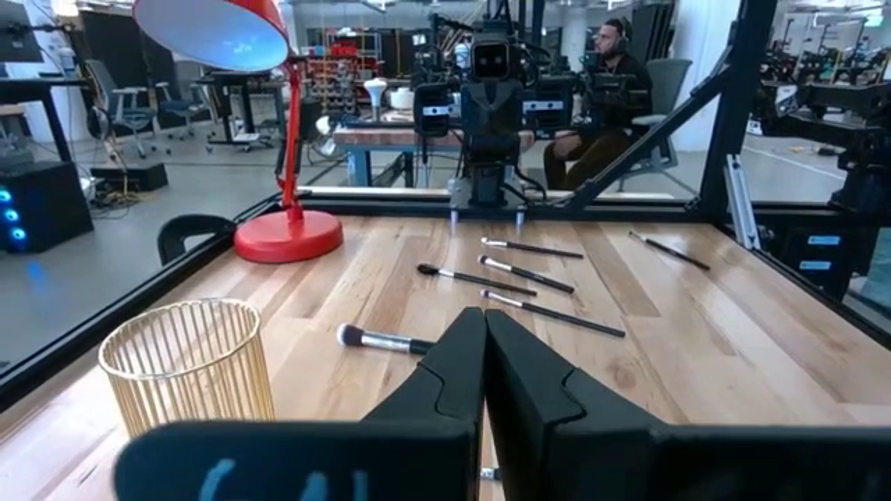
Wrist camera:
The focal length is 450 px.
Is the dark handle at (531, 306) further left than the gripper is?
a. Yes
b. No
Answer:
b.
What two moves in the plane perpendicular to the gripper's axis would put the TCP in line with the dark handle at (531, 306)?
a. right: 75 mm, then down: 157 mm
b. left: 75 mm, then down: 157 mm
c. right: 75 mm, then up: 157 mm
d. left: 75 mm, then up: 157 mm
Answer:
a.
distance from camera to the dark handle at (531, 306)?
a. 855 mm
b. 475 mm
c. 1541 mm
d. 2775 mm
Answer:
b.
